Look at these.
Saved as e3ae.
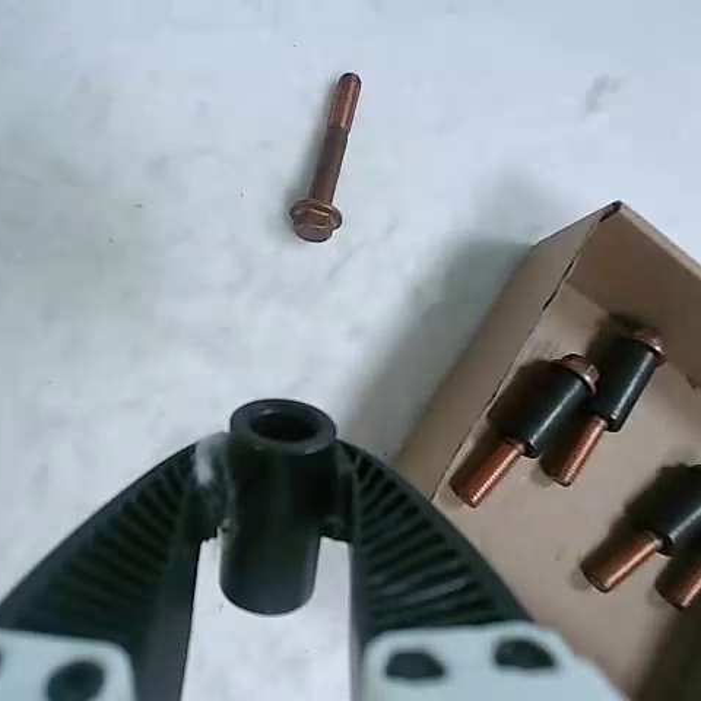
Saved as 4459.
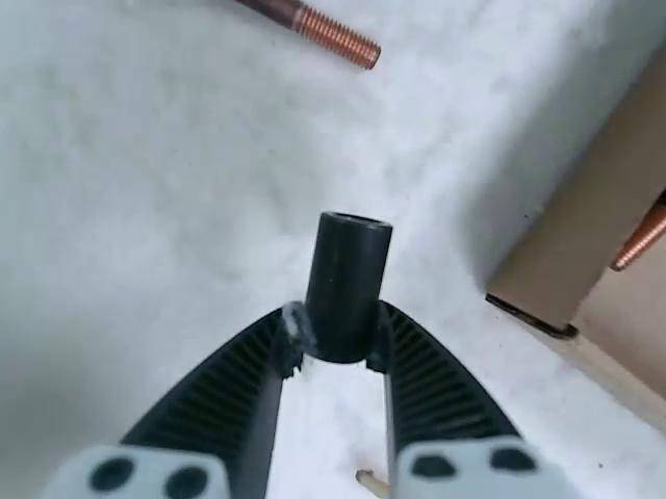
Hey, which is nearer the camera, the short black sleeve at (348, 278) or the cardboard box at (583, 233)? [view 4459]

The short black sleeve

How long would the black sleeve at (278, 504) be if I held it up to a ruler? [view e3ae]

4.1 cm

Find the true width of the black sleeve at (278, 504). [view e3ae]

1.9 cm

